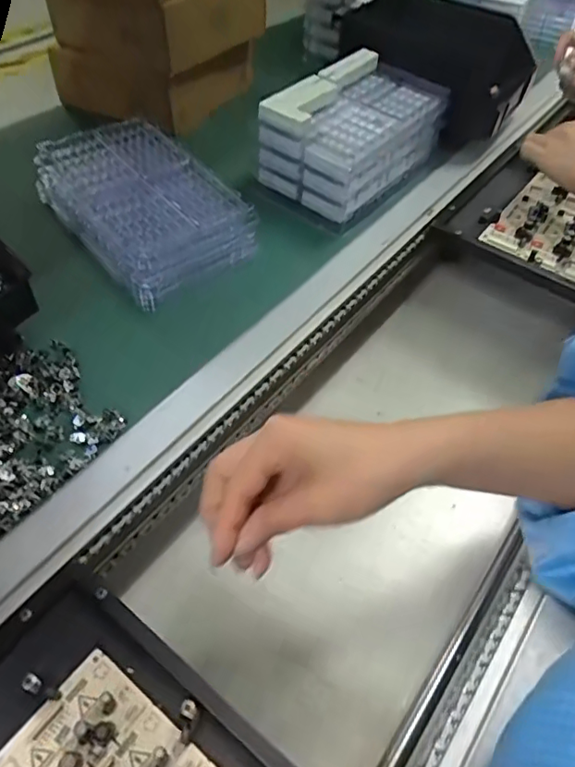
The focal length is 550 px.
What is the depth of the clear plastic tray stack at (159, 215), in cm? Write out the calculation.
Opposite edges: (37, 145), (253, 252)
True size ≈ 24.1 cm
Size in pixels = √((253 − 37)² + (252 − 145)²) = 241 px
Depth = focal length × true size / size in pixels = 550 × 24.1 / 241 = 55.0 cm
